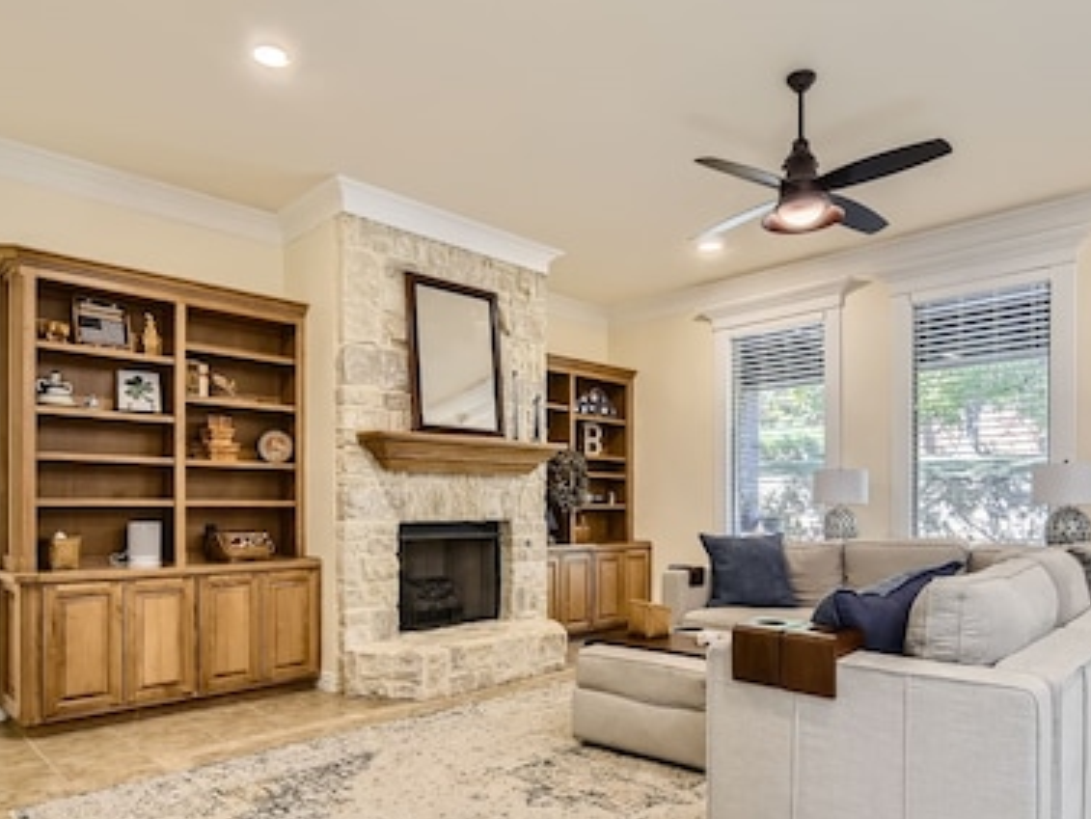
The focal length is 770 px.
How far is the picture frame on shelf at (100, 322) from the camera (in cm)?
433.0
